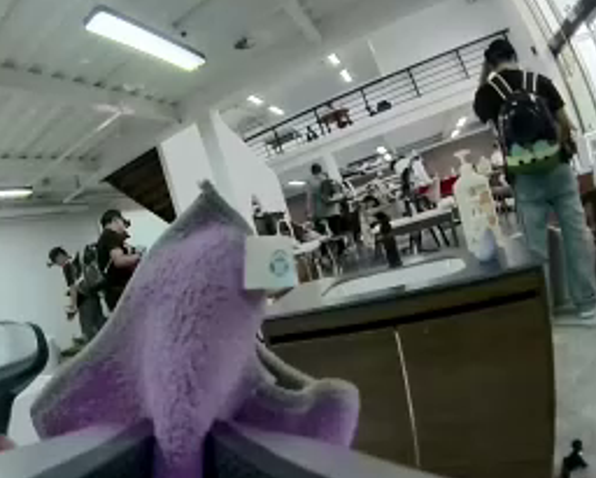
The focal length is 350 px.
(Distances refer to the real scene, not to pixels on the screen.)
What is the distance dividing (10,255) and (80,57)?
11.600ft

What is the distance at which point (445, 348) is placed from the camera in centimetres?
93.5

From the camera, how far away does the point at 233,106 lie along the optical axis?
4.332 meters

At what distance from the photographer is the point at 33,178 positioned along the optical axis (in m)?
3.692

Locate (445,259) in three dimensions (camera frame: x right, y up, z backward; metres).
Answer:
(0.497, -0.067, -1.214)

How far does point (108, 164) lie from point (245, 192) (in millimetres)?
2092

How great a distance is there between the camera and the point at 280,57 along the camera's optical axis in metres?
3.600

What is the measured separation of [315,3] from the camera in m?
3.061

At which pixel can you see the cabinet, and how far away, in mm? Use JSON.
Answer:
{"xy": [452, 376], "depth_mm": 937}

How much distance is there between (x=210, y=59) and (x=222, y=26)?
0.519 metres

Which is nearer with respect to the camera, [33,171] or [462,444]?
[462,444]

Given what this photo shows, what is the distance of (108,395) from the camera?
95mm

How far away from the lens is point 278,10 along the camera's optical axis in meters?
2.973

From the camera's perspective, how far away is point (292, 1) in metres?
2.671

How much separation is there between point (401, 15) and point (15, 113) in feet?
12.882

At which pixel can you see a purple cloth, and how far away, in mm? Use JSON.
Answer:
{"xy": [185, 376], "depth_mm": 95}

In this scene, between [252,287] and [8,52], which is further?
[8,52]

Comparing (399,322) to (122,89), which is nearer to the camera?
(399,322)

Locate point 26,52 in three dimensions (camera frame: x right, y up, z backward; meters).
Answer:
(-1.966, 1.508, -1.975)
